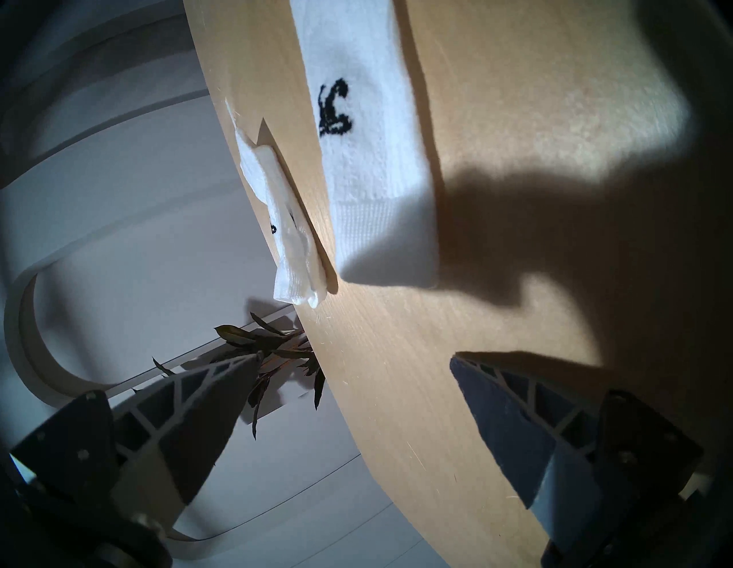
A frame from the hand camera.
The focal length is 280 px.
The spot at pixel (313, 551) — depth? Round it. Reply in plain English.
Approximately 1.7 meters.
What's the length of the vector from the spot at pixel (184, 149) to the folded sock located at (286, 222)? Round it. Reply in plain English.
Estimated: 1.5 meters.
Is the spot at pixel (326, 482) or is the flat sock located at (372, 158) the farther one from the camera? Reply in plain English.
The farther one is the spot at pixel (326, 482).
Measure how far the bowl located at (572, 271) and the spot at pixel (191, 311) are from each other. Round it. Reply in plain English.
I can't find the bowl in this picture.
